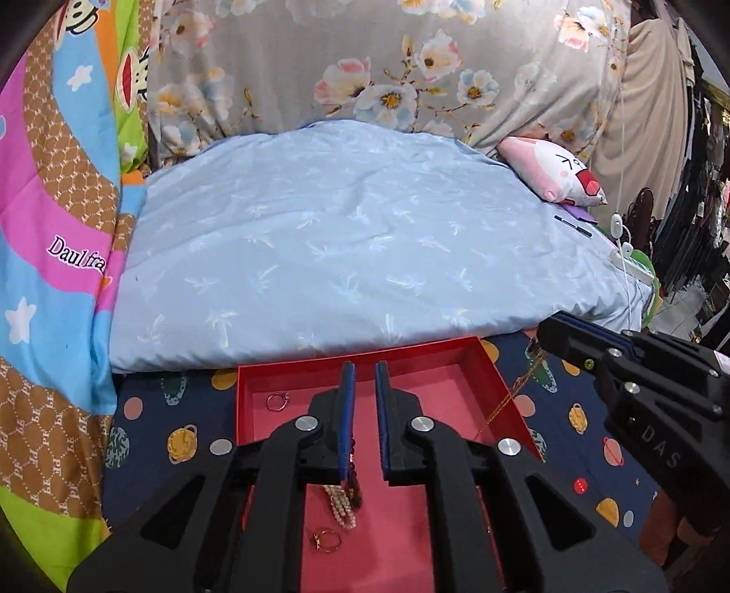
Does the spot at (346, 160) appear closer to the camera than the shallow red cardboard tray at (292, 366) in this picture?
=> No
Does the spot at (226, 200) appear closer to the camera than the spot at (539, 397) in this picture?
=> No
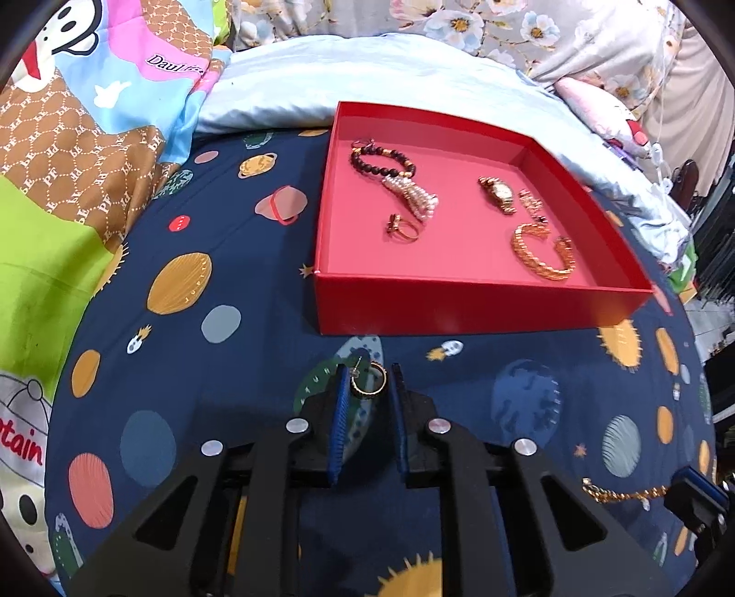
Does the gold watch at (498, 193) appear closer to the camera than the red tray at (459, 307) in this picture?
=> No
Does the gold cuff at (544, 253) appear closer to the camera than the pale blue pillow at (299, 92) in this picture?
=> Yes
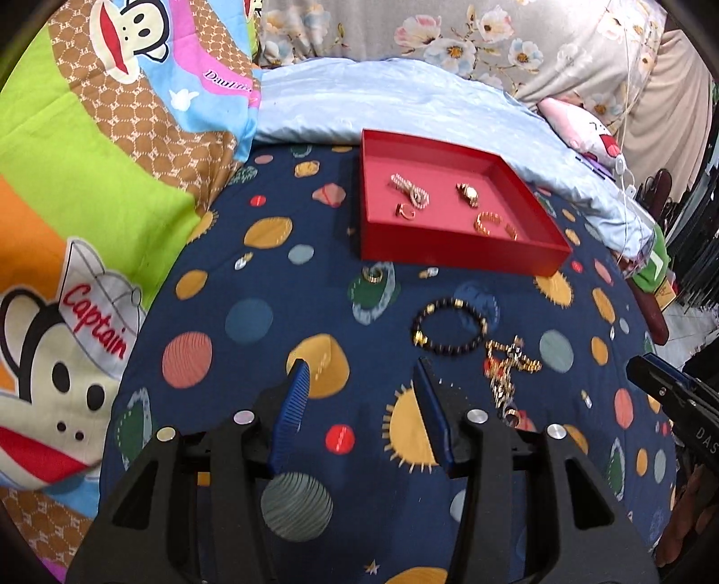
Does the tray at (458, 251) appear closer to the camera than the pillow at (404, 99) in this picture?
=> Yes
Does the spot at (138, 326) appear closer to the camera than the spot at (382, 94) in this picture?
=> Yes
